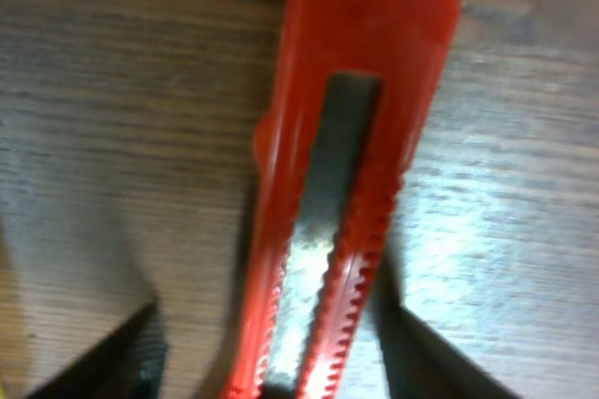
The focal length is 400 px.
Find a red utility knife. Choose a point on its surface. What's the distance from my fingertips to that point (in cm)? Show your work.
Where the fingertips would meet: at (274, 322), depth ≈ 9.5 cm
Red utility knife: at (372, 9), depth ≈ 5.6 cm
Ahead = object depth - fingertip depth = 5.6 - 9.5 = -3.9 cm
Right of the fingertips ≈ 1.4 cm
Down from the fingertips ≈ -5.8 cm
Distance = √(ahead² + right² + down²) = √((-3.9)² + 1.4² + (-5.8)²) = 7.1 cm
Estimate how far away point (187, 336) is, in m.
0.100
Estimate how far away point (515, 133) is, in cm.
7.3
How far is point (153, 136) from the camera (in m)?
0.075
